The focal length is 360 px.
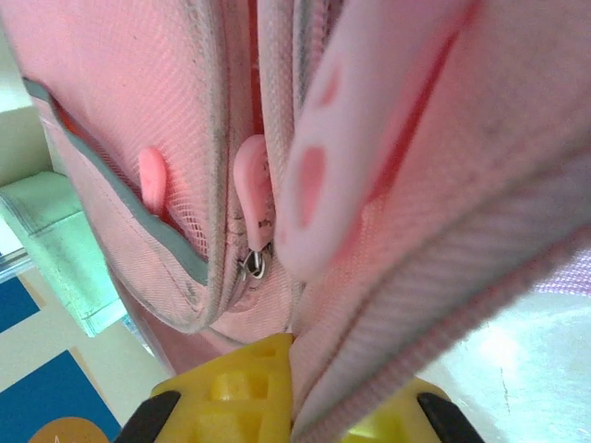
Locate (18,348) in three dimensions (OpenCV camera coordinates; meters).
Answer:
(-0.582, 0.269, 0.761)

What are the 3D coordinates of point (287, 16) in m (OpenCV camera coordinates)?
(-0.001, -0.043, 0.075)

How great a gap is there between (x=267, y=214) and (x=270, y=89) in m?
0.040

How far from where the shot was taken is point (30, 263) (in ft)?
2.713

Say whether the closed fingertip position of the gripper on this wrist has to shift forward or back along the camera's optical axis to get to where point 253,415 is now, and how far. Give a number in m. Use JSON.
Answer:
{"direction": "back", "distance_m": 0.035}

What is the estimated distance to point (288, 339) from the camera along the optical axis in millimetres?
86

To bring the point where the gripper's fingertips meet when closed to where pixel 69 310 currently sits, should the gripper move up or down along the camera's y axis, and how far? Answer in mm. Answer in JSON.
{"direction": "down", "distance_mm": 111}

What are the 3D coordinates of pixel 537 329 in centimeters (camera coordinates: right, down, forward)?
(9.0, 4.0, 13.2)

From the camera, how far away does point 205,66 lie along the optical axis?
9.6 centimetres

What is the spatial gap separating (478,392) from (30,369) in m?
0.898

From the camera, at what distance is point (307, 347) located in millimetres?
72

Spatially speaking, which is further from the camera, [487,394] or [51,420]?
[51,420]

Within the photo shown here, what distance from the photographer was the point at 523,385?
0.486ft

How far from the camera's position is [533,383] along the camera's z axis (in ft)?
0.473

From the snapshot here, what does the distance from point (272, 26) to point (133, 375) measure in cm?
91.8

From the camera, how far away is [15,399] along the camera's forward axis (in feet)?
2.381

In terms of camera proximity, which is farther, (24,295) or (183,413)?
(24,295)

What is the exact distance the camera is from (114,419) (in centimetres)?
77.6

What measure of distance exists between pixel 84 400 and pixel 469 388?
0.856m

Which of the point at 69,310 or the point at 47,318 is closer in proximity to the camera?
the point at 69,310

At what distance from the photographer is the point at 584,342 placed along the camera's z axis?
4.81 inches

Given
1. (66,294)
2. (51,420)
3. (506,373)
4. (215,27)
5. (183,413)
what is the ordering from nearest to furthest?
(183,413) < (215,27) < (506,373) < (66,294) < (51,420)

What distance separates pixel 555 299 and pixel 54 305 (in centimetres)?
95.4

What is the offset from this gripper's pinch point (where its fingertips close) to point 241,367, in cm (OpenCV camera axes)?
(-1.2, -0.5, -2.2)

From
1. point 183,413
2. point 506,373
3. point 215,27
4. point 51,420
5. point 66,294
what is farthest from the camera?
point 51,420

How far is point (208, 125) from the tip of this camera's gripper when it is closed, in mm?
68

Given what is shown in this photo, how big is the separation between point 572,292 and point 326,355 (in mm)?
93
